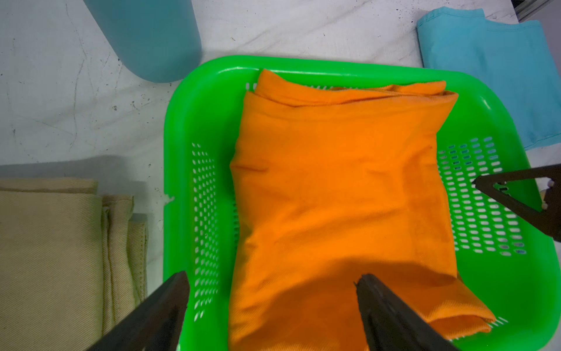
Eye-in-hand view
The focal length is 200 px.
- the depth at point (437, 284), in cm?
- about 20.7 centimetres
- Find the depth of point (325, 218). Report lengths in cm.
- about 20.5 centimetres
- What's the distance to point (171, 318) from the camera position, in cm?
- about 7.9 centimetres
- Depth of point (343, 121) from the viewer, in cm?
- about 19.9 centimetres
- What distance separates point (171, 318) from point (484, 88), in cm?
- about 35.7 centimetres
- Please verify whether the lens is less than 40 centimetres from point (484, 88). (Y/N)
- Y
